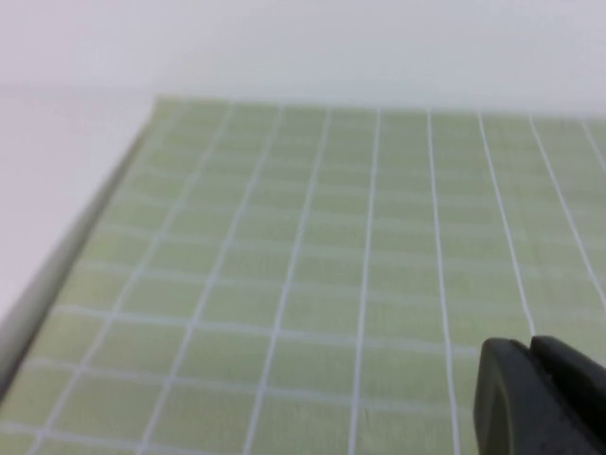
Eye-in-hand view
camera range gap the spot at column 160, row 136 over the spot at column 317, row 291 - 0.132 meters
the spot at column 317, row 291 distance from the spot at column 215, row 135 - 0.200 meters
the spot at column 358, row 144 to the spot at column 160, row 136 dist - 0.163 meters
